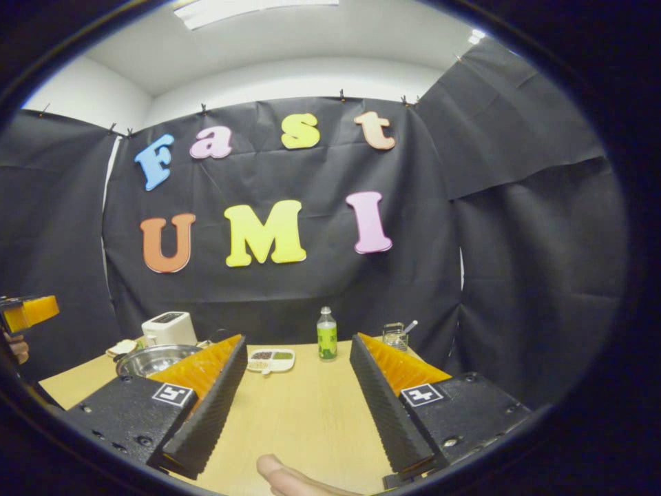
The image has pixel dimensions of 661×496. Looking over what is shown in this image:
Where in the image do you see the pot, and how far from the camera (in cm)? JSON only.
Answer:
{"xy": [153, 359], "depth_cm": 38.5}

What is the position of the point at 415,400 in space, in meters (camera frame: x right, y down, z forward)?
(0.036, 0.065, 0.062)

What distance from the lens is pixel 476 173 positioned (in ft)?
2.537

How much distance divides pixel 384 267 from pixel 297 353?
54.1 cm

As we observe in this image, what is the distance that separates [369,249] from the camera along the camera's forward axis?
958mm

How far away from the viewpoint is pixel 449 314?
0.962m

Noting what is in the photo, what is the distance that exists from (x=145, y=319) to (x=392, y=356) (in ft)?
3.846

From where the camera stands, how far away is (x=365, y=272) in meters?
0.950

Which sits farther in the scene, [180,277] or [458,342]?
[458,342]

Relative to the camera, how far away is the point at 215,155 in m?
0.863

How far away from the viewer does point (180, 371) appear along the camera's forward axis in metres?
0.074

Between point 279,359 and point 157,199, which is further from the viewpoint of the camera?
point 157,199

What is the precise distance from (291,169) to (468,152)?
0.834 metres

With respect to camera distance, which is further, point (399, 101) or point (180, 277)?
point (399, 101)

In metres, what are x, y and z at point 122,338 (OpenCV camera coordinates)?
(-1.052, 0.542, 0.671)

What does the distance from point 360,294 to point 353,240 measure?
26.8 cm

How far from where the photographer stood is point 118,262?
2.266ft

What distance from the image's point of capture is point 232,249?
2.923 feet
